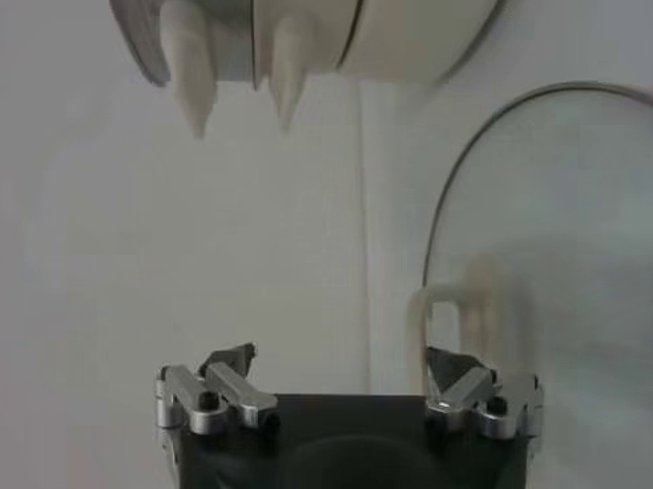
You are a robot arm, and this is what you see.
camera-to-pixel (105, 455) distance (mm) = 553
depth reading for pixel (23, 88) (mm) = 557
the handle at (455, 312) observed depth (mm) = 353
